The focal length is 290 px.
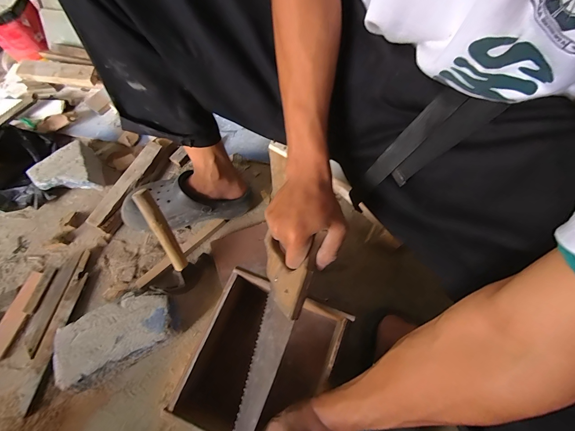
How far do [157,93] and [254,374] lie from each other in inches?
16.80

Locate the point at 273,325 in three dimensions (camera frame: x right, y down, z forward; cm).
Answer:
(-1.7, 14.0, 36.5)

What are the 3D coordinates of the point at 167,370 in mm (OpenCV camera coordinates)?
(-231, 298, 553)

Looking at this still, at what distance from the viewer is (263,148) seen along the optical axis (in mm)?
747

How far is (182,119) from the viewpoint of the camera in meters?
0.47

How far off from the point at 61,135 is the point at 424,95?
0.88 meters

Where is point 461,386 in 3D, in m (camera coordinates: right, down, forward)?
(0.127, 0.124, 0.209)

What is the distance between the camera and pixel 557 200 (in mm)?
222

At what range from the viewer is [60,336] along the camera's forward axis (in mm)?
515

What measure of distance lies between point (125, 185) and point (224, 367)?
0.47 meters

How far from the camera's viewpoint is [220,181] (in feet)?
1.92

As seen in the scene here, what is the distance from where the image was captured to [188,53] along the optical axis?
0.38 metres

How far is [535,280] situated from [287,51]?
30.3 cm

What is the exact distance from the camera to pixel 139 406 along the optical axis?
532 mm

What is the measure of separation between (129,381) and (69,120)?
2.156 ft

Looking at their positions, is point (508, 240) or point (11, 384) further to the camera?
point (11, 384)

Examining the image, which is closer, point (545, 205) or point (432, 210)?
point (545, 205)

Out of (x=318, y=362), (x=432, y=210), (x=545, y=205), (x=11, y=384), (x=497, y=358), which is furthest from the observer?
(x=11, y=384)

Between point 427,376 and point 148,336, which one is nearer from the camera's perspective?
point 427,376

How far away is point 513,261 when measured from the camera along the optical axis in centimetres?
24.6

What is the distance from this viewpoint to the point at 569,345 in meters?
0.16

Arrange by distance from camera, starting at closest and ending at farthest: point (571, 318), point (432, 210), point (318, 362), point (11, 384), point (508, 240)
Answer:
1. point (571, 318)
2. point (508, 240)
3. point (432, 210)
4. point (318, 362)
5. point (11, 384)

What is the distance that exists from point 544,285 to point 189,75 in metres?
0.43
